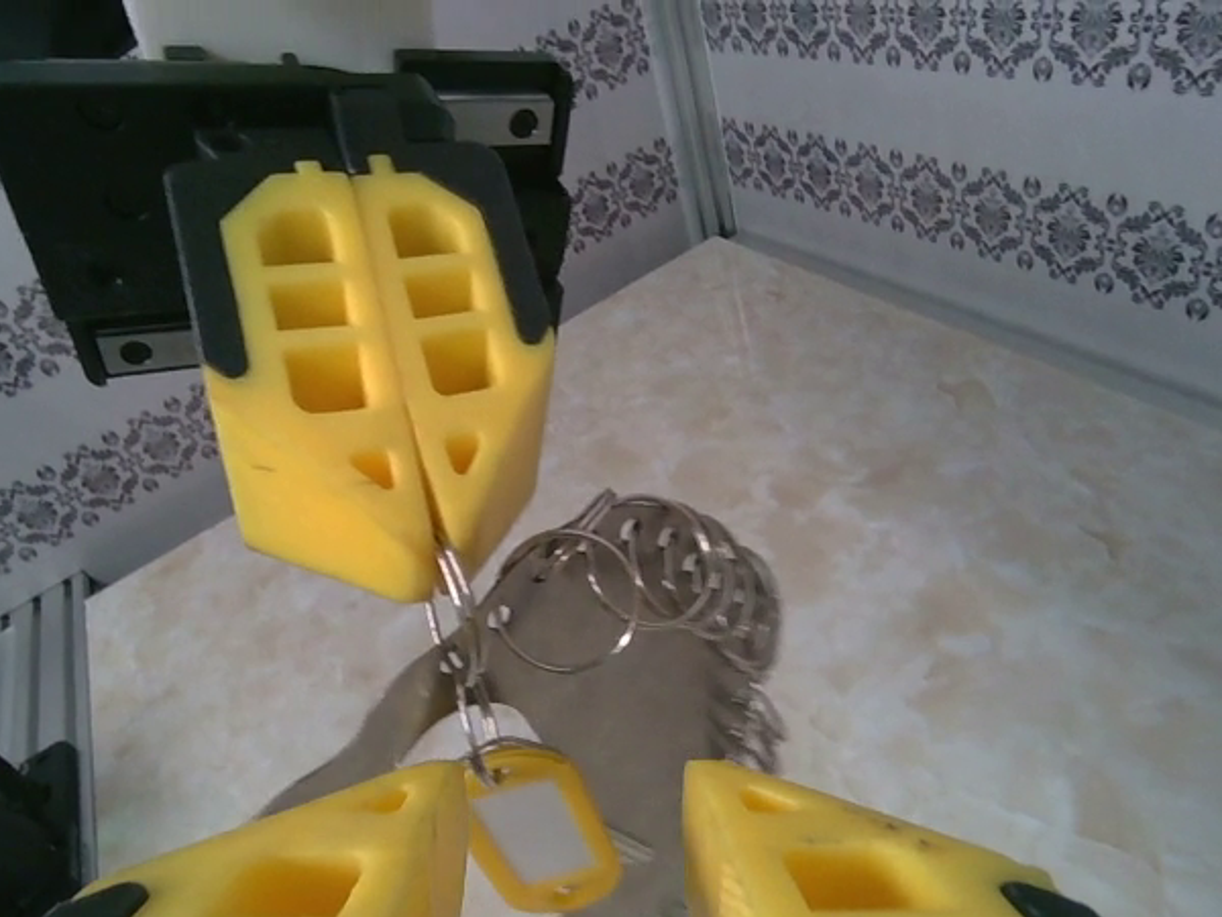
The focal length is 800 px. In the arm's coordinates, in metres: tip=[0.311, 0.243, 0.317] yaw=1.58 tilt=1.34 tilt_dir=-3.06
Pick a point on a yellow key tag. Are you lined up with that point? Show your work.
Yellow key tag: at (540, 844)
Going straight down, the gripper lands: below the image
Error right in the image: about -0.016 m
Error up in the image: about 0.013 m
Image right, in the arm's axes = (cos(yaw), sin(yaw)) = (cos(1.58), sin(1.58)) = (-0.009, 1.000)
Image up, in the arm's axes = (-sin(yaw), cos(yaw)) = (-1.000, -0.009)
Move = error right * image right + error up * image up = -0.016 * (-0.009, 1.000) + 0.013 * (-1.000, -0.009) = (-0.013, -0.016) m
Target = tip + move = (0.311, 0.243) + (-0.013, -0.016) = (0.298, 0.227) m
Length of the move = sqrt((-0.013)^2 + (-0.016)^2) = 0.021 m
Lined up (within 0.02 m)? 0.021 >= 0.02, so no
